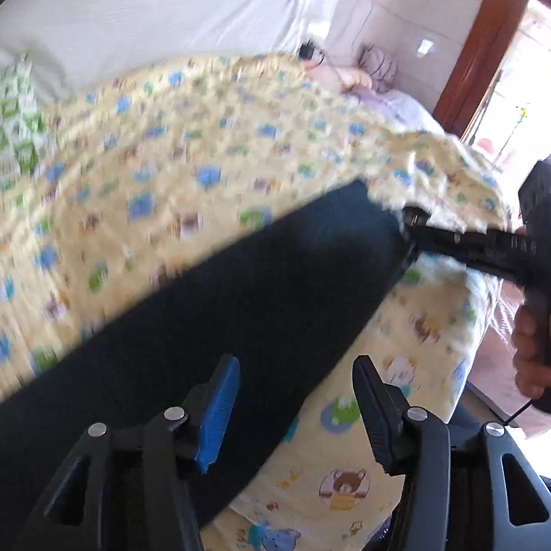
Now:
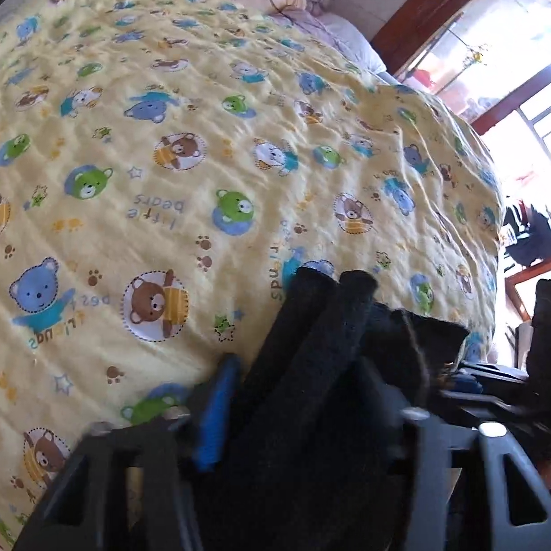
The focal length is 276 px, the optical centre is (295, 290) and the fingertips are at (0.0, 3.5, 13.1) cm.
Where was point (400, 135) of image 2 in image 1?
[413, 154]
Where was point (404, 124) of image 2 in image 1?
[418, 149]
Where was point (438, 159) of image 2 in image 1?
[445, 168]
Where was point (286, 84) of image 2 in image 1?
[339, 129]
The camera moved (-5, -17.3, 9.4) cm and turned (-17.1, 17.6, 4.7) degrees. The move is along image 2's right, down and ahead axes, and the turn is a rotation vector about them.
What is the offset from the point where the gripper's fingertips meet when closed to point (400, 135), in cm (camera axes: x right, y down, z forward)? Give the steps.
Match in image 1: (413, 154)
Lens distortion: too large to triangulate
Depth by eye ≈ 22.9 cm
Right of the camera ≈ 10.4 cm
Down from the camera ≈ -15.4 cm
Offset = (right, down, depth) - fingertips = (10.4, -15.4, 22.9) - (0.0, 3.5, 13.1) = (10.4, -18.9, 9.8) cm
Between the fingers? no
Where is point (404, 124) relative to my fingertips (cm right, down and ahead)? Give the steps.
Match in image 1: (418, 149)
Lens distortion: too large to triangulate
Depth by eye ≈ 23.9 cm
Right of the camera ≈ 11.6 cm
Down from the camera ≈ -17.7 cm
Offset = (right, down, depth) - fingertips = (11.6, -17.7, 23.9) - (0.0, 3.5, 13.1) = (11.6, -21.2, 10.8) cm
Between the fingers? no
